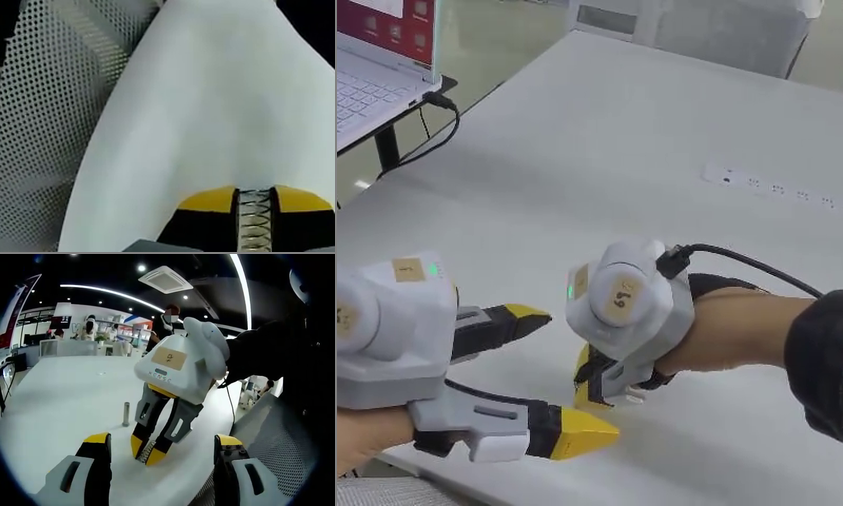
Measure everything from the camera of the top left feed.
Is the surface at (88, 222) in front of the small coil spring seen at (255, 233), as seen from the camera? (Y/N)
N
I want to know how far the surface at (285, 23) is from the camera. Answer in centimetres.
13.7 cm
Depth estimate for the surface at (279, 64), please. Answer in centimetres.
13.2 cm
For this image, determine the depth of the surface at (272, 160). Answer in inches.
4.7 in
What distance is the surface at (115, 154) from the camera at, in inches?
5.7 in
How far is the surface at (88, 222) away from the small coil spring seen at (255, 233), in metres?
0.100 m
